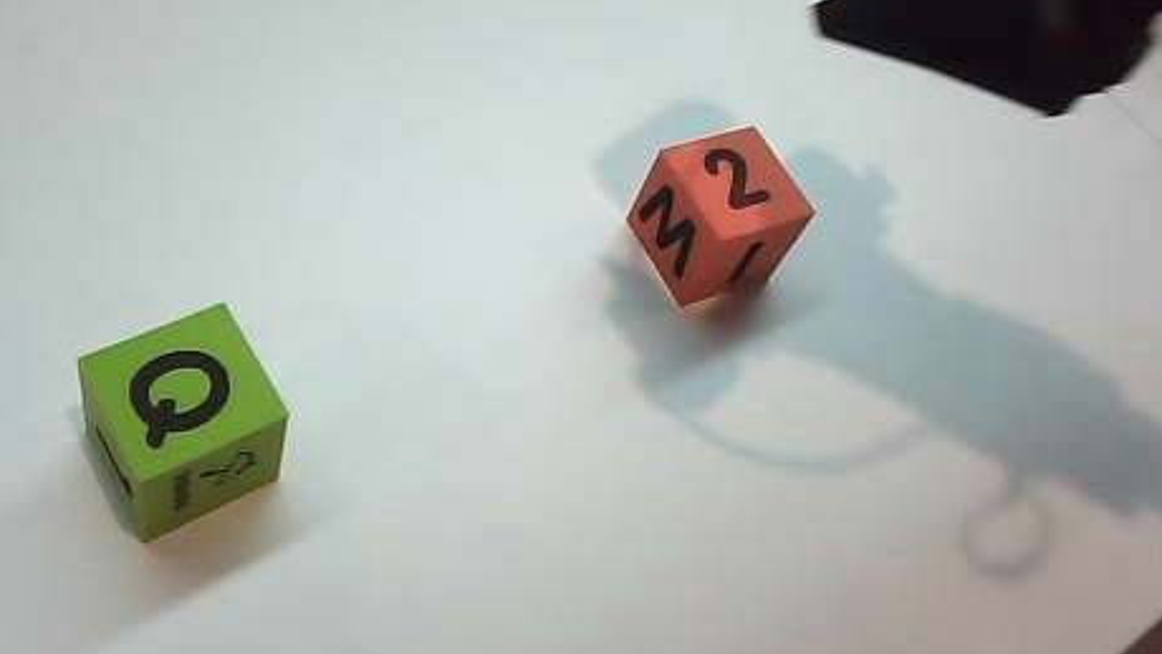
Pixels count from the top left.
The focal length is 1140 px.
1. After a quarter turn clockwise of the image, which of the green block at <183, 420> or the orange-red block at <716, 218> lies closer to the left edge?
The green block
2. If the orange-red block at <716, 218> is going to bump into the green block at <183, 420> by moving sideways, it has to move which way in the picture, right or left?
Left
3. Which edge of the photo, left or right, is the green block at <183, 420> farther from?
Right
4. With y measured upward from the image's bottom edge, which of the orange-red block at <716, 218> or the green block at <183, 420> comes first when sorting by y descending?
The orange-red block
